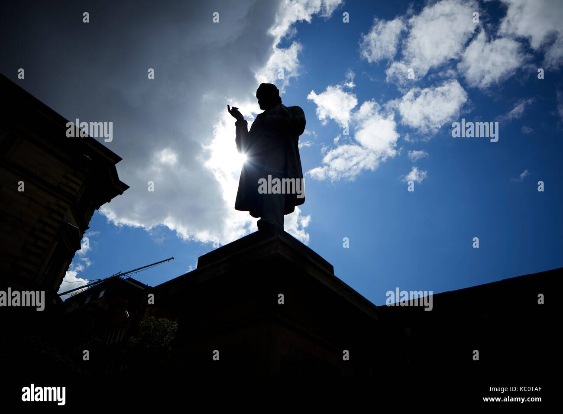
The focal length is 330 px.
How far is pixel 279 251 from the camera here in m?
2.88

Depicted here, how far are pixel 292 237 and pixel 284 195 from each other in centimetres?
78

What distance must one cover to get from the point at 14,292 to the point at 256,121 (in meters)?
18.4

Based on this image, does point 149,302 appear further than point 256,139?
No

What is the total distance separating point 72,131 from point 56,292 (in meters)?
10.4

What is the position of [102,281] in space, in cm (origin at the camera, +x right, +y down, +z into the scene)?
(-3066, 1282, 5597)

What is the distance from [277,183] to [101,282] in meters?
62.4

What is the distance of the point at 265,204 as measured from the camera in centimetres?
392

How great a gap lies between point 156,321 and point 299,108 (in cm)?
3061

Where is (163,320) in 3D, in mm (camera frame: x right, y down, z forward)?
(-11122, 10713, 30844)

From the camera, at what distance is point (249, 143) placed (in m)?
4.88

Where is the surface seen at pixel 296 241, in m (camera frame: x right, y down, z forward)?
(0.16, 0.39, 3.64)

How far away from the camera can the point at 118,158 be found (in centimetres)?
2402

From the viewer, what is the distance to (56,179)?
66.6 ft

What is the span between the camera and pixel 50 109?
20.5m

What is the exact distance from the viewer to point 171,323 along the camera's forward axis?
1225 inches

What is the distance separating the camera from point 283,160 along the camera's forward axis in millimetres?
4445
